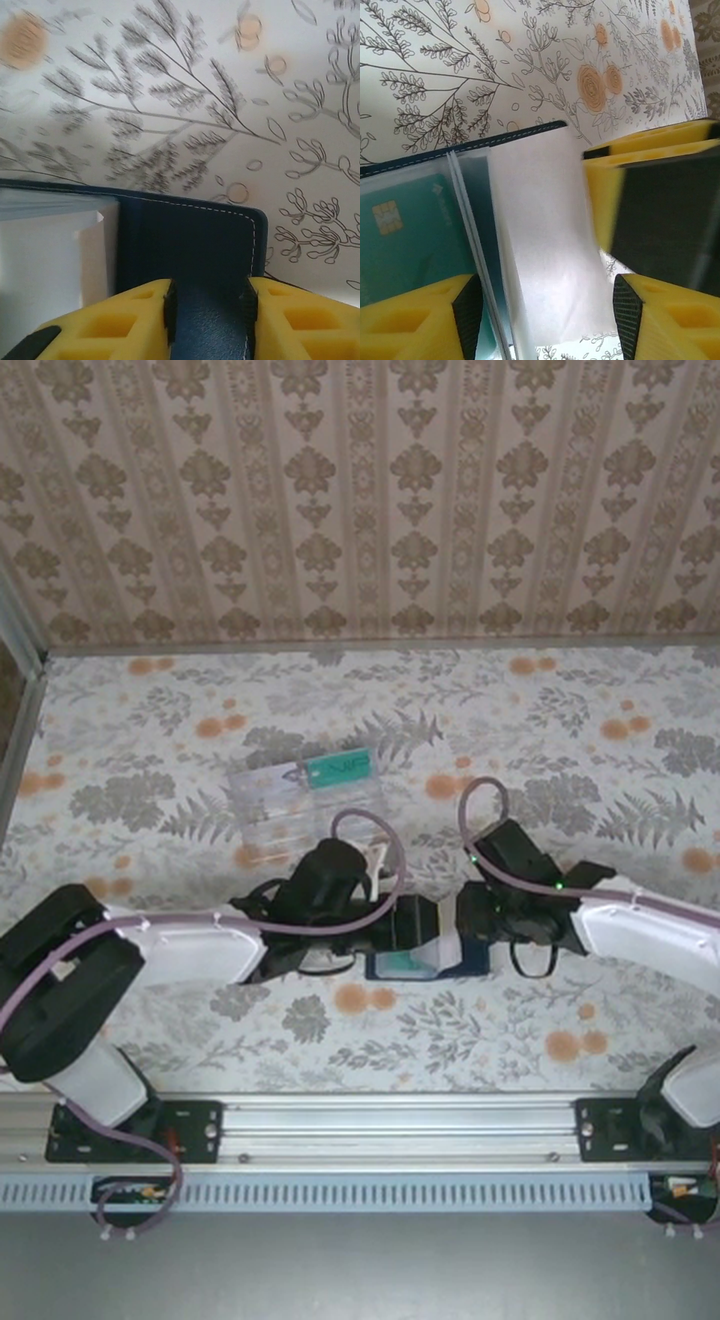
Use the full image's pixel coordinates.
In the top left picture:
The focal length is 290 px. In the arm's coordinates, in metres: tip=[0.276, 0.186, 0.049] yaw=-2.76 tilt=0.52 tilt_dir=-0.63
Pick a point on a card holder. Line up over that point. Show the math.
Card holder: pixel (190, 240)
Spot straight below the gripper: (231, 264)
Gap right in the image ~ -0.019 m
Gap up in the image ~ 0.010 m
Image right, in the arm's axes = (cos(yaw), sin(yaw)) = (cos(-2.76), sin(-2.76)) = (-0.928, -0.372)
Image up, in the arm's axes = (-sin(yaw), cos(yaw)) = (0.372, -0.928)
Move = gap right * image right + gap up * image up = -0.019 * (-0.928, -0.372) + 0.010 * (0.372, -0.928) = (0.021, -0.002) m
Target = tip + move = (0.276, 0.186) + (0.021, -0.002) = (0.297, 0.184) m
Length of the move = sqrt(0.021**2 + (-0.002)**2) = 0.021 m
Lined up already (within 0.02 m)? 0.021 >= 0.02, so no
